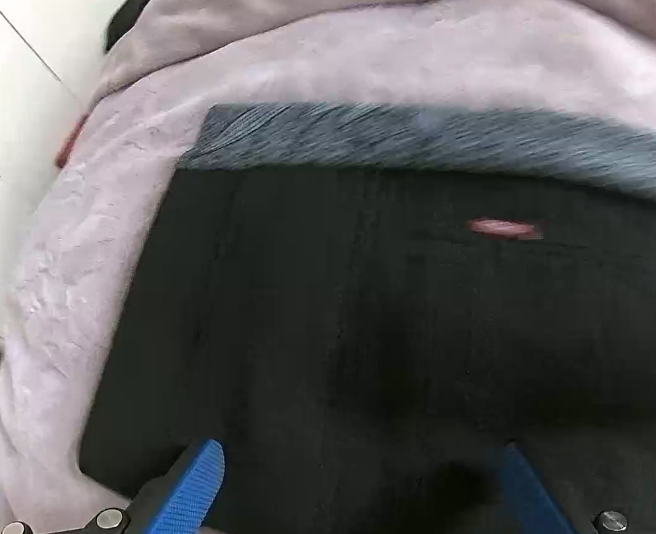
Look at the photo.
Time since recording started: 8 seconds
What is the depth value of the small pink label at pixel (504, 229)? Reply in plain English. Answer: Seen from the camera, the small pink label at pixel (504, 229) lies at a depth of 13 centimeters.
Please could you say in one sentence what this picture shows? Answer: The picture shows a gripper with blue-padded fingers above a dark piece of fabric spread on a soft, pale cloth.
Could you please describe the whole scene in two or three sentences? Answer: A black piece of fabric with a grey band along its top edge and a small pinkish-red mark lies on a soft, pale pinkish-grey cloth. Two blue-padded gripper fingers reach in from the bottom of the view. Part of a pale floor shows at the upper left.
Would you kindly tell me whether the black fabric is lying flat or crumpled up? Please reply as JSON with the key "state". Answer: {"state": "lying flat"}
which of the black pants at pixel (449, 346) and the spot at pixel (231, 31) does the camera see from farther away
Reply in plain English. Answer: Comparing the black pants at pixel (449, 346) with the spot at pixel (231, 31), the object at greater depth is the spot at pixel (231, 31).
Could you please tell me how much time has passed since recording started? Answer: 8 seconds have passed since recording started.
